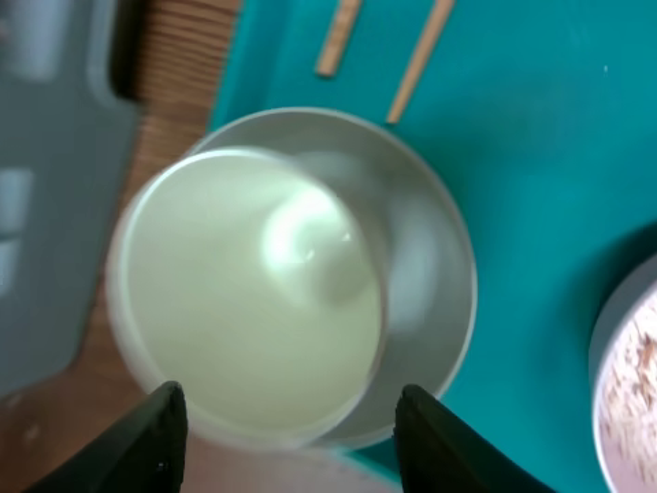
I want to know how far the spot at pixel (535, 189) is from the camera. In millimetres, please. Roughly 177 mm.
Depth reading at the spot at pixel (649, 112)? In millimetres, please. It's about 166 mm away.
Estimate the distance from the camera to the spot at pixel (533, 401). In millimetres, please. It's 190 mm away.
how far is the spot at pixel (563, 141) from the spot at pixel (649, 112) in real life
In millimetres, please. Looks like 28 mm.
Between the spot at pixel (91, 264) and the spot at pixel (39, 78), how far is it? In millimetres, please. Around 102 mm.
